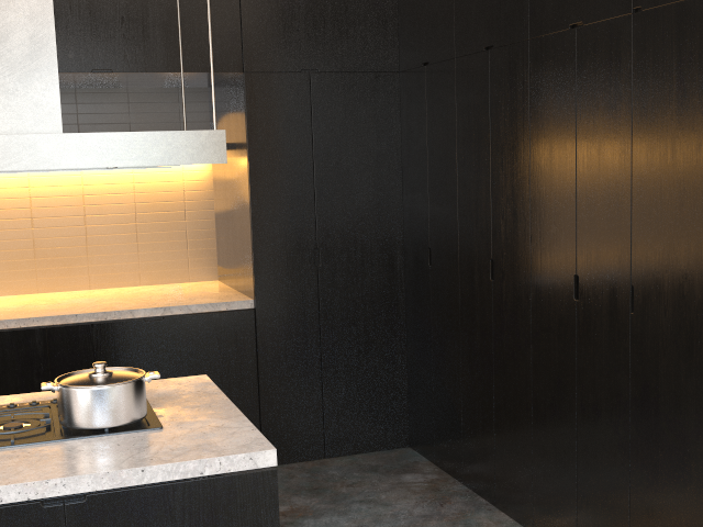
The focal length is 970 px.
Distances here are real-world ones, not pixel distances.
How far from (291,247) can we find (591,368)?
208cm

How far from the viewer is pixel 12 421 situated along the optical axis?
9.61 ft

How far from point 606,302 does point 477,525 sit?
1.38m

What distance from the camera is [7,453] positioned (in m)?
2.60

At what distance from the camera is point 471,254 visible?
476 cm

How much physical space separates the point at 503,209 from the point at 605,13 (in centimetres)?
110

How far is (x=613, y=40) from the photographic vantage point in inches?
139

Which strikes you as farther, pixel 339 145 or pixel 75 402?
pixel 339 145

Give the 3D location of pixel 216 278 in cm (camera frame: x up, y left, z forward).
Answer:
(-10, 87, 629)

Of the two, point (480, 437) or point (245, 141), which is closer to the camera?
point (480, 437)

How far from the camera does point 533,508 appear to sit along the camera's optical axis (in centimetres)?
433

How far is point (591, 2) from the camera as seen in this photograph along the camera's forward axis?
3657 millimetres

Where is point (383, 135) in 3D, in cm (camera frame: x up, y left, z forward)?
(72, -18, 549)

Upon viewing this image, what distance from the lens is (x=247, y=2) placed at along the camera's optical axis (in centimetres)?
518

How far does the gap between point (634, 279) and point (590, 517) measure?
40.9 inches

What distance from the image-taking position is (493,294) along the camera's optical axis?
15.0 ft

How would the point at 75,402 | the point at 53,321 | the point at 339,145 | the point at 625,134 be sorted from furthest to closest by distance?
the point at 339,145 > the point at 53,321 > the point at 625,134 > the point at 75,402

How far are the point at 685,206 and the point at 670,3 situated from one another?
2.20ft

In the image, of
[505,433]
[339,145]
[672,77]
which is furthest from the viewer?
[339,145]

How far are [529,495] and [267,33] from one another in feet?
8.98

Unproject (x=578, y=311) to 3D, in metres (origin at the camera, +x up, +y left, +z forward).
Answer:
(-0.19, -0.91, 3.87)

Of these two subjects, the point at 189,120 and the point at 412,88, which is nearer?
the point at 412,88

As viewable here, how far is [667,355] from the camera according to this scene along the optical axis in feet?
11.0
